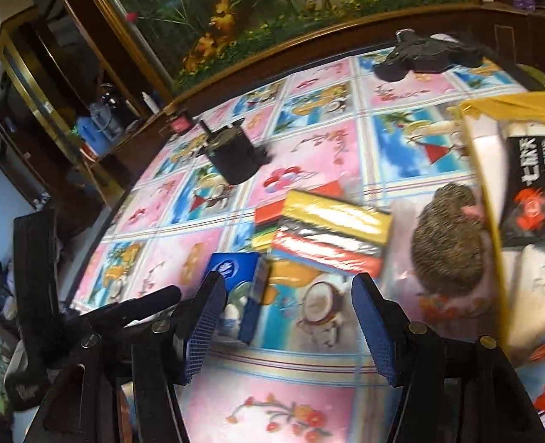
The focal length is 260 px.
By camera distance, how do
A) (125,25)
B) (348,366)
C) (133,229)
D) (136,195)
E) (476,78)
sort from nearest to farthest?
(348,366) < (476,78) < (133,229) < (136,195) < (125,25)

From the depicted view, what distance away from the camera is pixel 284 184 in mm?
277

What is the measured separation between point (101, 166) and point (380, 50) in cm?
212.9

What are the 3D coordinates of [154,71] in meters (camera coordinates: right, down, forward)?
(-0.718, -0.882, 1.231)

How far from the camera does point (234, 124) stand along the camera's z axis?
0.313 m

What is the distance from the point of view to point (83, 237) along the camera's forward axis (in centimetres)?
279.9

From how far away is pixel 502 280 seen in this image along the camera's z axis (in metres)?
0.083

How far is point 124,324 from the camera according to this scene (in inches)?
6.85

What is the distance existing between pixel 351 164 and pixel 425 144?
0.080 metres

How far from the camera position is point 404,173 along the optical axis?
0.676 feet

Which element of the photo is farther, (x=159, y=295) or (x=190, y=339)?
(x=159, y=295)

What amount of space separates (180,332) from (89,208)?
386.5cm

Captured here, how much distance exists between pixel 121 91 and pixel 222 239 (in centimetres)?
163.9

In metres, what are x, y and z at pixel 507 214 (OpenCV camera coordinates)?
(0.154, -0.003, 0.118)

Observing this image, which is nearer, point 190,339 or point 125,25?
point 190,339

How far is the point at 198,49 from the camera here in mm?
1132

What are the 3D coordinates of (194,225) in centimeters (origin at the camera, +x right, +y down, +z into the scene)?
(-9.7, 0.6, 31.2)

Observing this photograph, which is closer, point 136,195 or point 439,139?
point 439,139

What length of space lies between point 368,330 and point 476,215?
0.327 ft

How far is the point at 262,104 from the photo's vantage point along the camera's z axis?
484mm

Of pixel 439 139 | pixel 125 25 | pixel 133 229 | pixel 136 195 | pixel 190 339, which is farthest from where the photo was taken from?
pixel 125 25

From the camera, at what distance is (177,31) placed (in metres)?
1.066
